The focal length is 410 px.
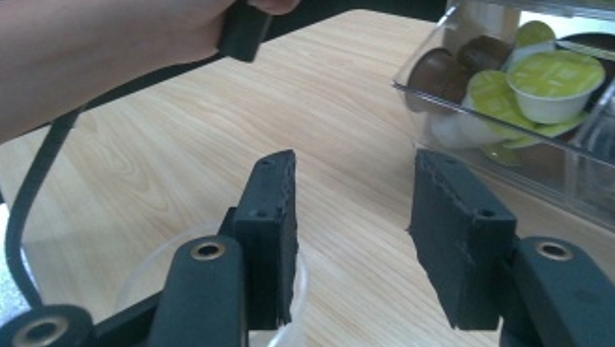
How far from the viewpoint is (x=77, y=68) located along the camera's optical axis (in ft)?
0.681

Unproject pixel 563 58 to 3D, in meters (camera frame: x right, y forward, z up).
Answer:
(0.167, 0.255, 0.075)

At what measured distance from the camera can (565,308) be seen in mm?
56

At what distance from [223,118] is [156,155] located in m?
0.086

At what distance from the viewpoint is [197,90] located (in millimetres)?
524

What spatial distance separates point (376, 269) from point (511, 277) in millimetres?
198

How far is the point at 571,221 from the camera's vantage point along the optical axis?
0.275m

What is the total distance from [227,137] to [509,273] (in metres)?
0.375

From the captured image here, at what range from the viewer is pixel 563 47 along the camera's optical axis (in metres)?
0.267

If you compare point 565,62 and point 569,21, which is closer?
point 565,62

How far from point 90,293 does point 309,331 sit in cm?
15.3

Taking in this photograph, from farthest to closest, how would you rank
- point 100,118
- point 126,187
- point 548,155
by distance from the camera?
1. point 100,118
2. point 126,187
3. point 548,155

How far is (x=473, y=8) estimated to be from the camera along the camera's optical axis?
1.014 ft

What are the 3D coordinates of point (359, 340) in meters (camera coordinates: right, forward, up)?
(0.029, 0.228, -0.093)

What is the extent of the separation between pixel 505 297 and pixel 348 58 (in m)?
0.509

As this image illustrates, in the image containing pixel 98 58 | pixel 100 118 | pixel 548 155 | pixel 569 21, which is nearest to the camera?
pixel 98 58

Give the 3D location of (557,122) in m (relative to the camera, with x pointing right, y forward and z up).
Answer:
(0.160, 0.251, 0.033)

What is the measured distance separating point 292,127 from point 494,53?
20.2 cm

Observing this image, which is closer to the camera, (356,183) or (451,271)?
(451,271)

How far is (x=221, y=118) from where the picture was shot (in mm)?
456

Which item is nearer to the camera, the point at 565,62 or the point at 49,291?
the point at 565,62

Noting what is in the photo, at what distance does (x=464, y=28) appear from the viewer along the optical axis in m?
0.318

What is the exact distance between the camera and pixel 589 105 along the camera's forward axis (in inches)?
9.36
